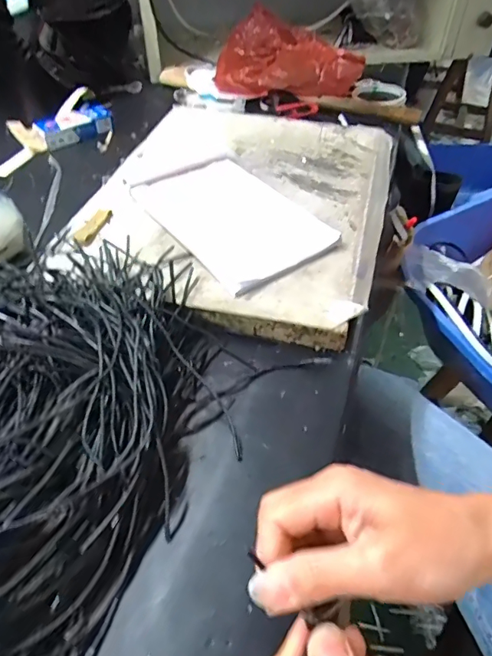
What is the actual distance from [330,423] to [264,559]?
0.149 m

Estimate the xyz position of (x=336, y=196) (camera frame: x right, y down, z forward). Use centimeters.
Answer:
(10.3, -14.9, 53.4)

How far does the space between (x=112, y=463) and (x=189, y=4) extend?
1.056 metres

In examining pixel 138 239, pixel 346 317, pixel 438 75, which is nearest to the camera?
pixel 346 317

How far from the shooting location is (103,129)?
27.05 inches

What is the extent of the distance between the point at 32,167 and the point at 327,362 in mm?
491

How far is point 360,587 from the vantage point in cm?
20.3

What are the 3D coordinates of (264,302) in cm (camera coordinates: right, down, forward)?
(1.6, -2.2, 41.0)

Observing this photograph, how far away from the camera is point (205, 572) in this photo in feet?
0.926

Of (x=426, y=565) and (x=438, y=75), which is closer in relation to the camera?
(x=426, y=565)

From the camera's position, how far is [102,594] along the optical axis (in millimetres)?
274

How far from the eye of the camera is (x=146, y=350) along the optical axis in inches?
13.93

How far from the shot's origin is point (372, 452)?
45.2 centimetres

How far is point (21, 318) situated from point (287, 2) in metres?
1.053

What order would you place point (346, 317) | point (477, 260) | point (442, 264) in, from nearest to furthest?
point (346, 317) → point (442, 264) → point (477, 260)

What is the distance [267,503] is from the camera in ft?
0.799

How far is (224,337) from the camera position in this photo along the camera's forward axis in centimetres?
40.7

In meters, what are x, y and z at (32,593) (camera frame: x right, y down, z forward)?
(-0.115, 0.143, 0.256)

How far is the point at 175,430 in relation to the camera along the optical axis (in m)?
0.348

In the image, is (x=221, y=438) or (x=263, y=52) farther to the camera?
(x=263, y=52)

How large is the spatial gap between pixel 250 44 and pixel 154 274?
656mm

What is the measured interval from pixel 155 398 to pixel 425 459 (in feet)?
0.877

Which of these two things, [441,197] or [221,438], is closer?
[221,438]
